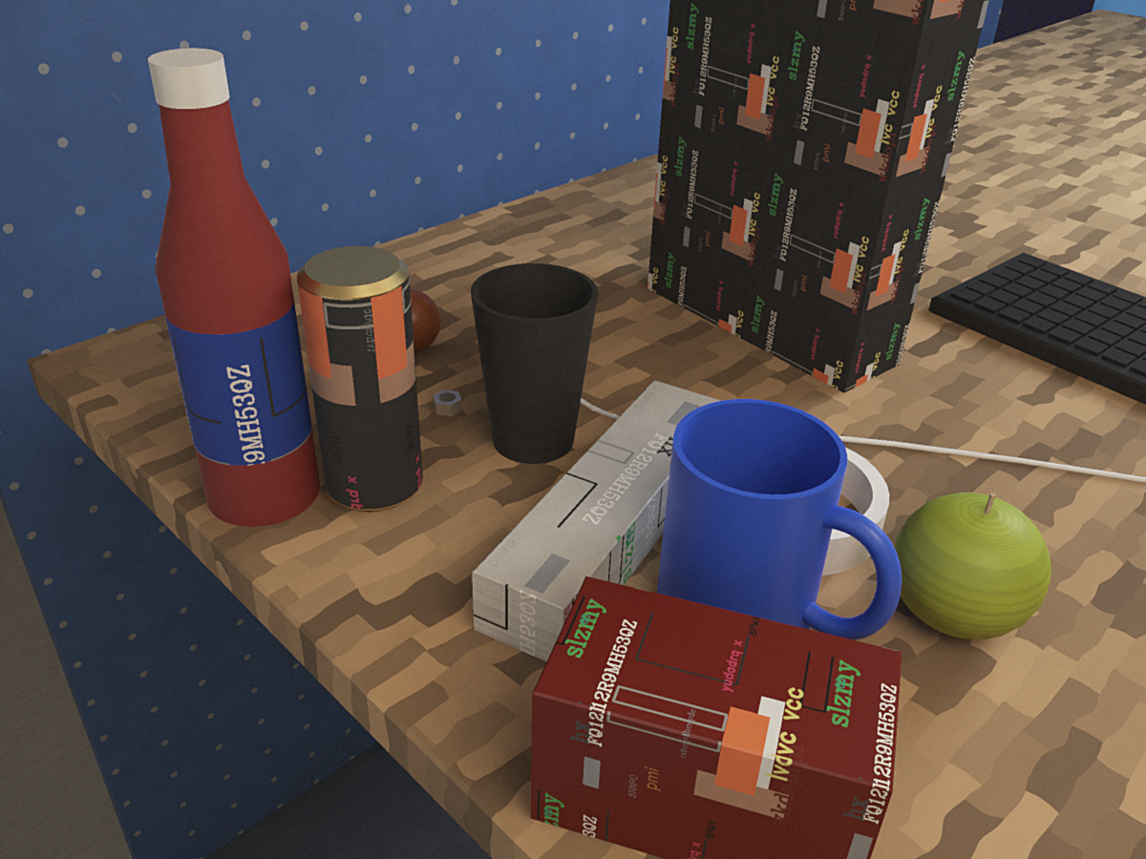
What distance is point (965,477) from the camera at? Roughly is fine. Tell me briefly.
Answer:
Point (965,477) sits about 59 centimetres away.
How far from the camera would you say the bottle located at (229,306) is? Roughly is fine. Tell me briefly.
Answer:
Around 46 centimetres.
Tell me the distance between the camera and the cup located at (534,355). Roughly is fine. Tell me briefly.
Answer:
I'd estimate 54 centimetres.
